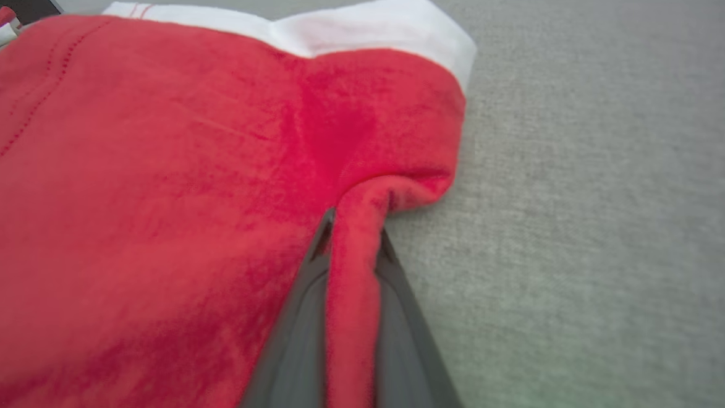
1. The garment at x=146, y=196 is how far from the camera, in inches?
3.6
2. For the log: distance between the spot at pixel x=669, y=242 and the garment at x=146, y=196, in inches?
6.0
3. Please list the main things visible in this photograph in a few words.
Red and white fabric, dark gripper fingers, grey surface
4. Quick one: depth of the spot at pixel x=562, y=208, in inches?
3.6
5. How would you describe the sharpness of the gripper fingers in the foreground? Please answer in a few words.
Blurred and out of focus
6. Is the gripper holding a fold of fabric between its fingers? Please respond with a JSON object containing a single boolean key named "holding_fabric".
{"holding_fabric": true}
